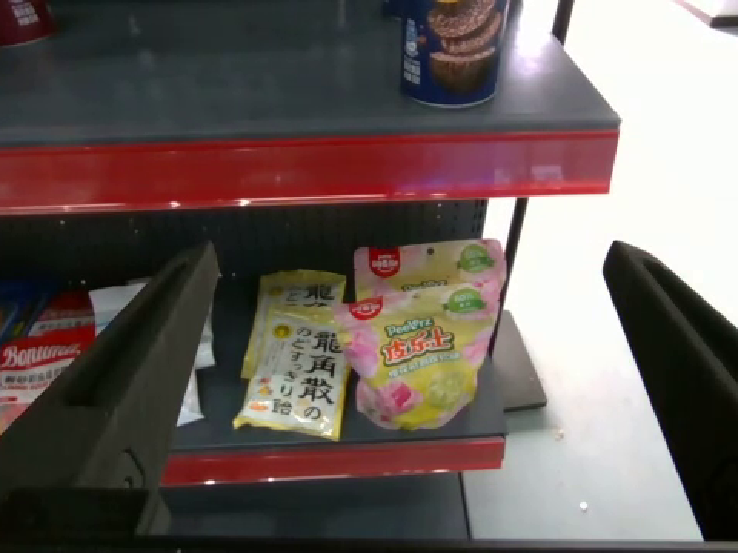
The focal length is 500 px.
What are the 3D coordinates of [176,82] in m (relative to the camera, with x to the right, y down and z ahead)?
(-0.141, -0.142, 0.370)

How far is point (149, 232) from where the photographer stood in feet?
2.569

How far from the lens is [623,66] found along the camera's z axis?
8.343 feet

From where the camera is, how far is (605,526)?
111.9 centimetres

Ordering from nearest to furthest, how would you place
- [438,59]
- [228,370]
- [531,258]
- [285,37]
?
[438,59] → [285,37] → [228,370] → [531,258]

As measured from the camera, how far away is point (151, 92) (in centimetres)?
35.6

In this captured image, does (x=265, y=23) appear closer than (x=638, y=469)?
Yes

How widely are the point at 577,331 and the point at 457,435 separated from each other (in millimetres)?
970

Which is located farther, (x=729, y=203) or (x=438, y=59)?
(x=729, y=203)

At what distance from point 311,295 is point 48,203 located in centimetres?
46.3

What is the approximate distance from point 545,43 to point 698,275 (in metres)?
1.521

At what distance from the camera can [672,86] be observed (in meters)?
2.414

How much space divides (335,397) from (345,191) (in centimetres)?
39.2

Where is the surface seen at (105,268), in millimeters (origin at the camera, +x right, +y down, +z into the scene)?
(-421, -14, 809)

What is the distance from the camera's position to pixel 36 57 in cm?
41.6

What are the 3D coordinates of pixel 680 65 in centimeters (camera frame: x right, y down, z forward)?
(157.2, -106.9, 255.6)

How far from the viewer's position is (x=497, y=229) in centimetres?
168.6

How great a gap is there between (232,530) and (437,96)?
89.5 cm

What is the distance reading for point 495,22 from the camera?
0.990 ft

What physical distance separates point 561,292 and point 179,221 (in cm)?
120.2

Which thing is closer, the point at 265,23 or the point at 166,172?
the point at 166,172

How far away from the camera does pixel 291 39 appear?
1.429ft

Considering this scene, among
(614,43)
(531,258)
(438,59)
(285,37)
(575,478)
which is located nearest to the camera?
(438,59)
